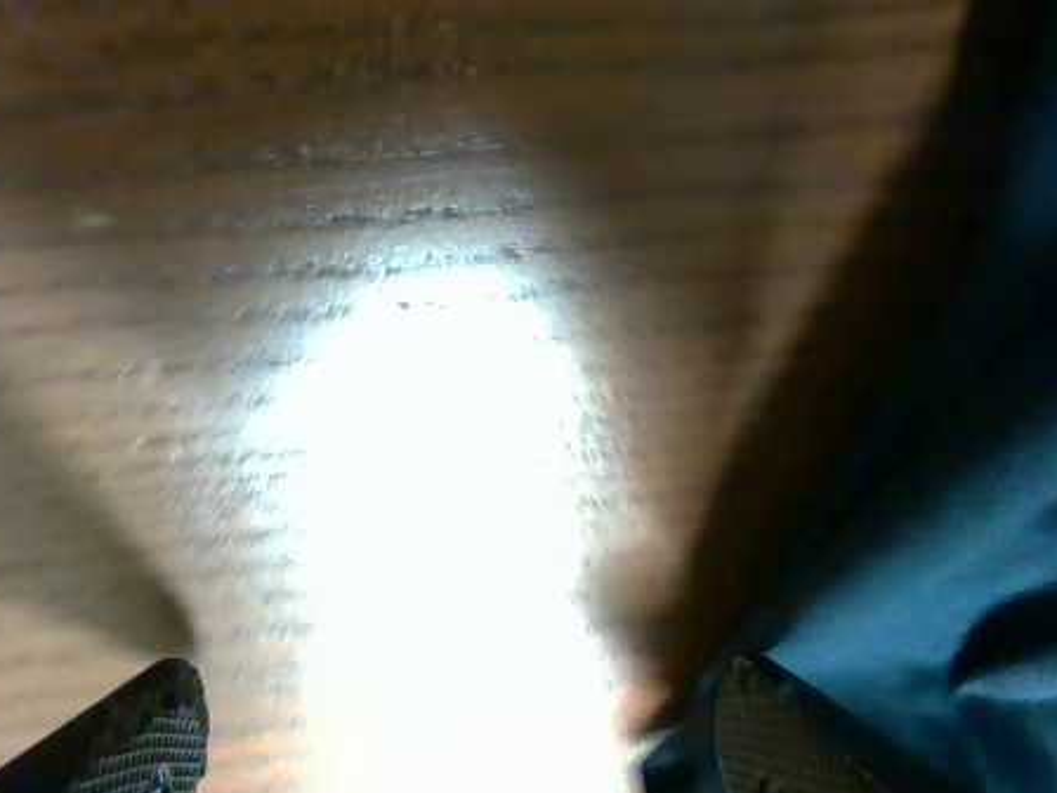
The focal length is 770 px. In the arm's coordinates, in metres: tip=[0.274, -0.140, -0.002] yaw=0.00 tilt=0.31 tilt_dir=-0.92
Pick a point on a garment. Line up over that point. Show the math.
Garment: pixel (1006, 628)
Where the gripper would land: (443, 630)
Gap right in the picture ≈ 0.071 m
Gap up in the picture ≈ 0.005 m
Picture right, in the arm's axes = (cos(yaw), sin(yaw)) = (cos(0.00), sin(0.00)) = (1.000, 0.000)
Picture up, in the arm's axes = (-sin(yaw), cos(yaw)) = (0.000, 1.000)
Move = gap right × picture right + gap up × picture up = 0.071 × (1.000, 0.000) + 0.005 × (0.000, 1.000) = (0.071, 0.005) m
Goal = tip + move = (0.274, -0.140) + (0.071, 0.005) = (0.345, -0.135) m
Distance to move = √(0.071² + 0.005²) = 0.071 m
Lined up before the move (within 0.02 m)? 0.071 ≥ 0.02, so no
